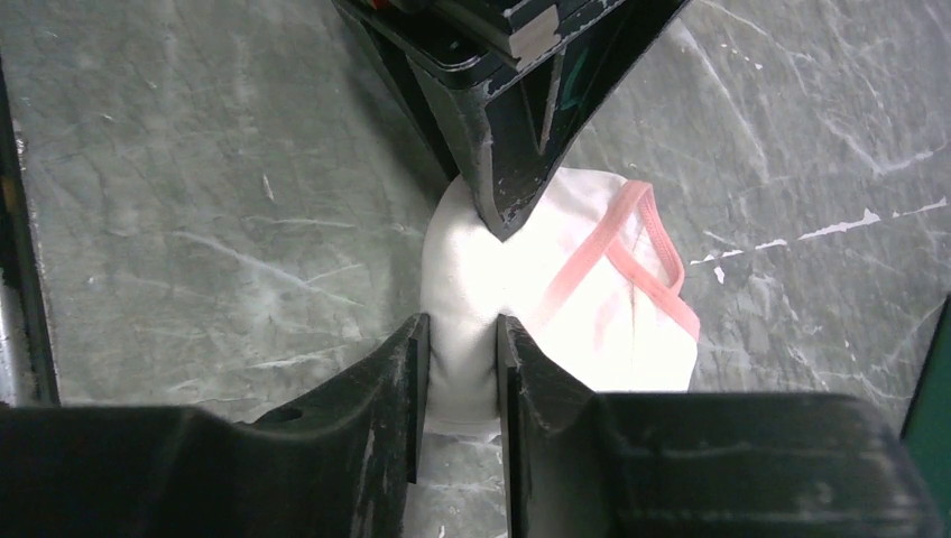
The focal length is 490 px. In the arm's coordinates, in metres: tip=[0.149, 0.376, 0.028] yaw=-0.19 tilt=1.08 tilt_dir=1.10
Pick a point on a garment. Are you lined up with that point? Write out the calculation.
Garment: at (582, 275)
Going straight down, the gripper lands at: (456, 328)
Offset right in the image ≈ 0.055 m
Offset up in the image ≈ 0.021 m
Image right, in the arm's axes = (cos(yaw), sin(yaw)) = (cos(-0.19), sin(-0.19)) = (0.982, -0.189)
Image up, in the arm's axes = (-sin(yaw), cos(yaw)) = (0.189, 0.982)
Move = offset right · image right + offset up · image up = 0.055 · (0.982, -0.189) + 0.021 · (0.189, 0.982) = (0.058, 0.010) m
Goal = tip + move = (0.149, 0.376) + (0.058, 0.010) = (0.207, 0.386) m
Distance to move = √(0.058² + 0.010²) = 0.059 m
Lined up (within 0.02 m)? 0.059 ≥ 0.02, so no
